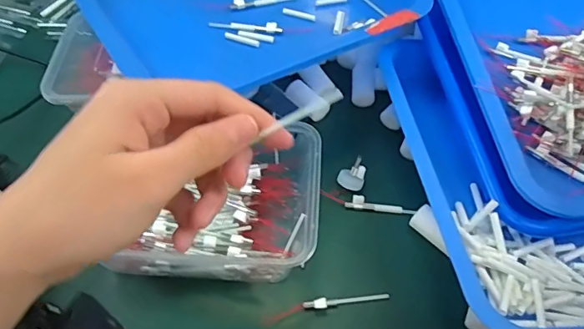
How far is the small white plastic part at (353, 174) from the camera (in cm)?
38.9
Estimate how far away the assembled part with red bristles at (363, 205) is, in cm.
38.2
